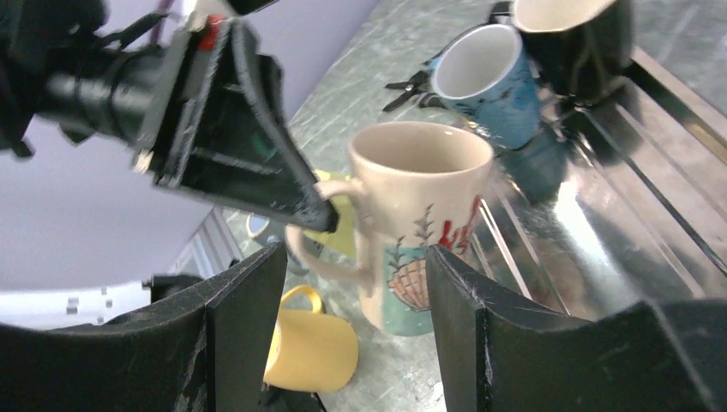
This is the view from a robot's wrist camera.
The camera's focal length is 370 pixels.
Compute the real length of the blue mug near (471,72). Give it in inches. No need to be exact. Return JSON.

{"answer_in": 5}

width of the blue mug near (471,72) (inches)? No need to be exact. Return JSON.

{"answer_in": 3}

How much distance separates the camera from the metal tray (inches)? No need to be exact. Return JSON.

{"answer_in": 12}

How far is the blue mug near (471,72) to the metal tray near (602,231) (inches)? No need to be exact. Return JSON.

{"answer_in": 7}

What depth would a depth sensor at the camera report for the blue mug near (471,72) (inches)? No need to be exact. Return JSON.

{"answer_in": 14}

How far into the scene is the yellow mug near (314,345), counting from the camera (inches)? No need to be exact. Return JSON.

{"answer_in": 14}

